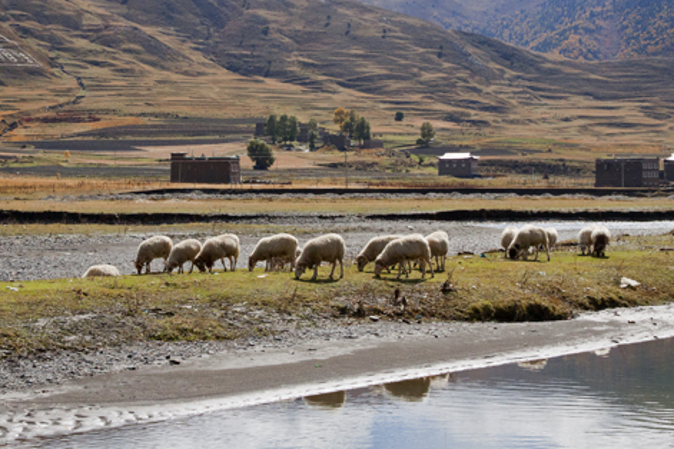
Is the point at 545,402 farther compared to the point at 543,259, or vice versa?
the point at 543,259

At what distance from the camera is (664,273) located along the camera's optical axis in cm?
2975

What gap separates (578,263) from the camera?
31049 mm

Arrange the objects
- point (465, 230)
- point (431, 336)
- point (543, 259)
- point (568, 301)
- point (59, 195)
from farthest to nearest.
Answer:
point (59, 195) > point (465, 230) > point (543, 259) > point (568, 301) > point (431, 336)

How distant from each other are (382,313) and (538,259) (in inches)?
491

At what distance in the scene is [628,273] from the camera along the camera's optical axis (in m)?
29.2

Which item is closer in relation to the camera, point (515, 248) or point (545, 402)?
point (545, 402)

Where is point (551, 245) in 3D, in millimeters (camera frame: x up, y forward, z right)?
(-1012, 37977, 10459)

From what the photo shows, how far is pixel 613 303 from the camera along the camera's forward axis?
26.3 m

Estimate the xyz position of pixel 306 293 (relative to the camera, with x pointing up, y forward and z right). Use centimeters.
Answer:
(-204, 2307, -88)

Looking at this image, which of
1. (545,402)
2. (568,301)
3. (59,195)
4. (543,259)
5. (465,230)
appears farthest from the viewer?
(59,195)

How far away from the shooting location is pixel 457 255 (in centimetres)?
3538

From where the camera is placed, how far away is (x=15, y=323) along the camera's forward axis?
18567 mm

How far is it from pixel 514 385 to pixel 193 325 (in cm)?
814

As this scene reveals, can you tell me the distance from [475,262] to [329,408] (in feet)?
53.6

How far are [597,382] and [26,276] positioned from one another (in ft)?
69.1

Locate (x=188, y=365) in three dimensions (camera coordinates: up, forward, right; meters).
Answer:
(-3.16, 17.68, -3.33)

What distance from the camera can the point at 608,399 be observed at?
16.3 meters

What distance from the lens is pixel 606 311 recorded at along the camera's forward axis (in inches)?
1006

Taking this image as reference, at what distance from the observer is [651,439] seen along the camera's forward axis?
1381 cm

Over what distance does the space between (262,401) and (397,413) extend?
2.71 m

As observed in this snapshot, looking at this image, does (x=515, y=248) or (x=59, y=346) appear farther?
(x=515, y=248)

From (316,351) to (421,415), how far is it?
4.54 meters
